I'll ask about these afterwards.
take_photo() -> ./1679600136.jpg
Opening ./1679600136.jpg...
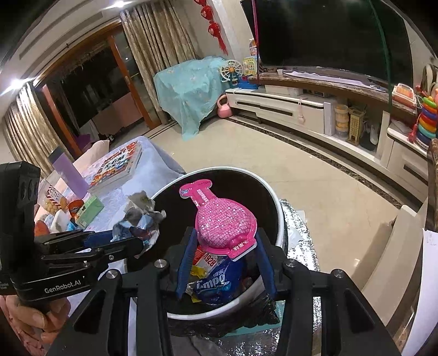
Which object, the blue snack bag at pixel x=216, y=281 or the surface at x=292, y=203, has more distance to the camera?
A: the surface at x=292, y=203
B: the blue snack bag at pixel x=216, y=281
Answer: A
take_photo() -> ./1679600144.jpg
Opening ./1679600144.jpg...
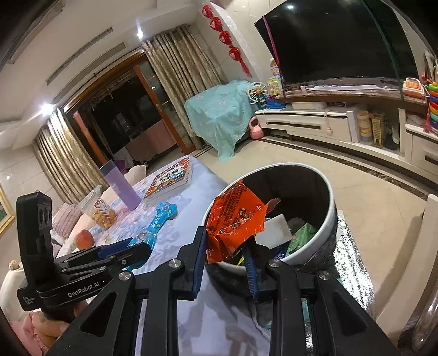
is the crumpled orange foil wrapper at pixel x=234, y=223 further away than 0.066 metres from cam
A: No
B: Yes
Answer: B
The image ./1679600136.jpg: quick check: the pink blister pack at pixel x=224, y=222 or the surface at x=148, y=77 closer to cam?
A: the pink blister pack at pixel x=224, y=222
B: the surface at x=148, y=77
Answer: A
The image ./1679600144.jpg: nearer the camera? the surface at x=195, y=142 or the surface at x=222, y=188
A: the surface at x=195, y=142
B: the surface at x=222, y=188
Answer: B
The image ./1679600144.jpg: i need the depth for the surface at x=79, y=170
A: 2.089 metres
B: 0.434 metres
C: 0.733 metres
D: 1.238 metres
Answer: A
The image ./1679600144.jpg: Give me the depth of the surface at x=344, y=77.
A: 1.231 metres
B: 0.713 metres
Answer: B
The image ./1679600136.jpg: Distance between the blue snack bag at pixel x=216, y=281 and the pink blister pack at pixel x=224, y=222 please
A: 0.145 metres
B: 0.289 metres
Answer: A
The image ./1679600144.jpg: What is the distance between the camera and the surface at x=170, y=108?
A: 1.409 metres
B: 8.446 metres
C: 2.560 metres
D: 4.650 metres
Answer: C
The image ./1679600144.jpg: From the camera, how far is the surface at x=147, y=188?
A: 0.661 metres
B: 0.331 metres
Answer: A
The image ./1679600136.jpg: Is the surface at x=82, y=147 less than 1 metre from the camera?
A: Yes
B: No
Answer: B
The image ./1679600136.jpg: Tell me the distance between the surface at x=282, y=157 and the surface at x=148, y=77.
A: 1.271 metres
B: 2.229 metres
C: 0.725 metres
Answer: B
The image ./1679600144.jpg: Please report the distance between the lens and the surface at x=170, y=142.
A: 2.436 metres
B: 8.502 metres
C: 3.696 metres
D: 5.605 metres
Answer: C
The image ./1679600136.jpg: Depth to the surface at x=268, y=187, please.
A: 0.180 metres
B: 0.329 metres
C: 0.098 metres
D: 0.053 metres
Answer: A
